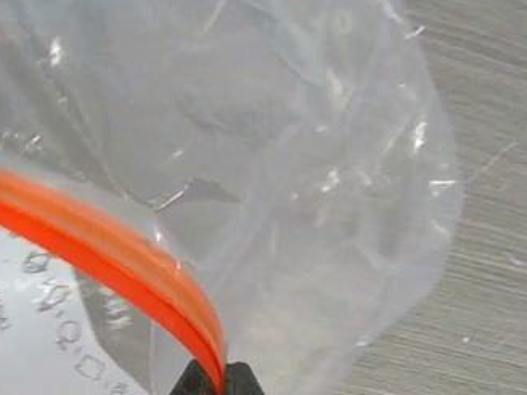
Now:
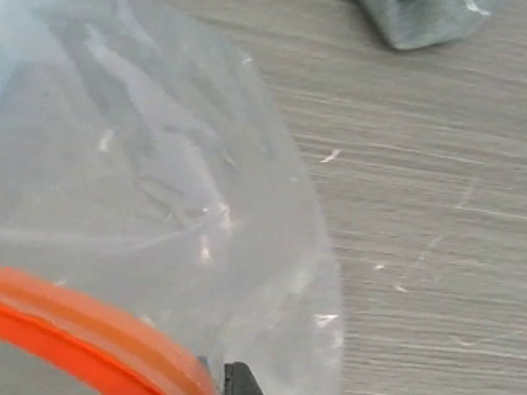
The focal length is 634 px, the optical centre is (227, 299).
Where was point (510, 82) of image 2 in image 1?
out of view
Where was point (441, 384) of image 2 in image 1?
[483, 300]
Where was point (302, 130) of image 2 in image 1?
out of view
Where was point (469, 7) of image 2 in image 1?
out of view
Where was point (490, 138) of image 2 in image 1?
out of view
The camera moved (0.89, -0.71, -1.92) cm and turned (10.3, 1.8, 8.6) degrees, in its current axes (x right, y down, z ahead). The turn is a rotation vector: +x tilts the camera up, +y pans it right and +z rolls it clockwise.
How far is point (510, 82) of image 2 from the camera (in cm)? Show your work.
Same point in image 1: out of view, so can't triangulate
Depth ≈ 42.0 cm
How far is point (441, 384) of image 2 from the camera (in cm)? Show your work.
Same point in image 1: (483, 300)
Lens distortion: small
Corrected for the turn = (483, 300) rotated by (-10.3, -1.8, -8.6) degrees = (469, 377)
Parallax in x = 469 − 441 = 28 px
Pixels from centre = 469 − 227 = 242 px
Depth = (focal length × move right − pixels from centre × move ahead) / parallax = (634 × 0.89 − 242 × (-1.92)) / 28 = (564.26 − (-464.64)) / 28 = 1028.9 / 28 = 36.7 cm
